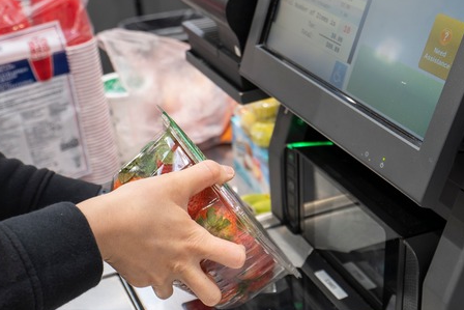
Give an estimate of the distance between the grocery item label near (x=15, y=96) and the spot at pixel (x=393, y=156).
70.2 cm
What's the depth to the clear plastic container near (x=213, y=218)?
85.1 cm
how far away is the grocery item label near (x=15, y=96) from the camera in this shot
134.9 cm
